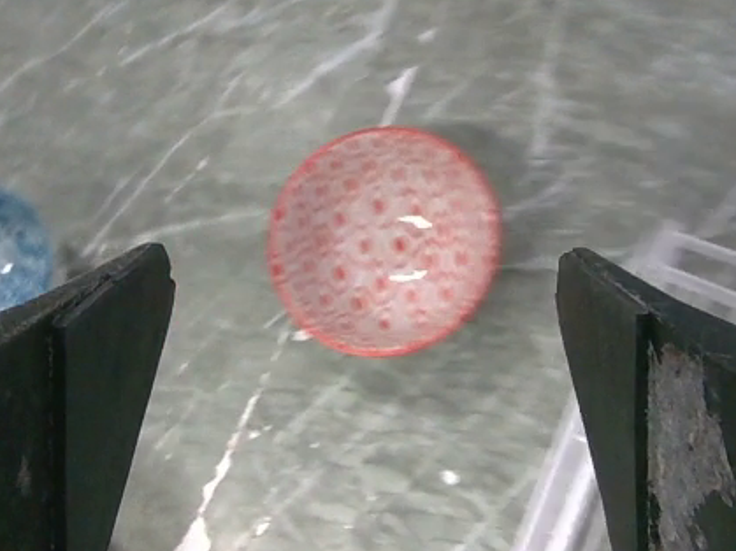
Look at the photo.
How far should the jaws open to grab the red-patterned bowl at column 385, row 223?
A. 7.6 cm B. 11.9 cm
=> B
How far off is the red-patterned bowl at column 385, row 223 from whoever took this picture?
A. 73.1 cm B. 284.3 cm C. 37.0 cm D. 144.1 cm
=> C
